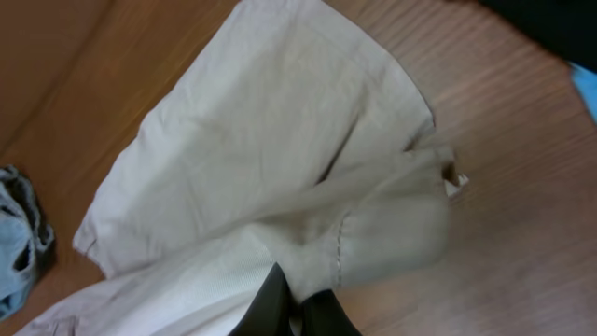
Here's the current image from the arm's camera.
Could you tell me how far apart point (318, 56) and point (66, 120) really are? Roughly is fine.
Around 0.46 meters.
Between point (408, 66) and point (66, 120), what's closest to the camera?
Point (408, 66).
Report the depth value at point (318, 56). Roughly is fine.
Around 0.32 meters.
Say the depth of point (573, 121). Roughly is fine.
Around 0.24 meters.
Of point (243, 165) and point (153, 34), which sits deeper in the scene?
Point (153, 34).
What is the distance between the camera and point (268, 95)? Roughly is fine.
Around 0.34 meters.
